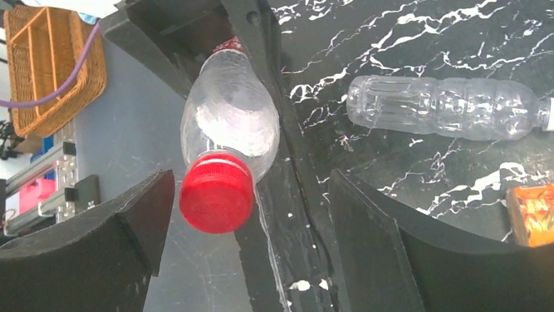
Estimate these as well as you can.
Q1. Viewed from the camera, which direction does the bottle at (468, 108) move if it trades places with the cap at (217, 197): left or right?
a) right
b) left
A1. b)

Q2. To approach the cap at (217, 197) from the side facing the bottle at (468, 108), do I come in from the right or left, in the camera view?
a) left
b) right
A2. b)

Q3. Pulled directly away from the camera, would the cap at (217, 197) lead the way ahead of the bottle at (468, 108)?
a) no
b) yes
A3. a)

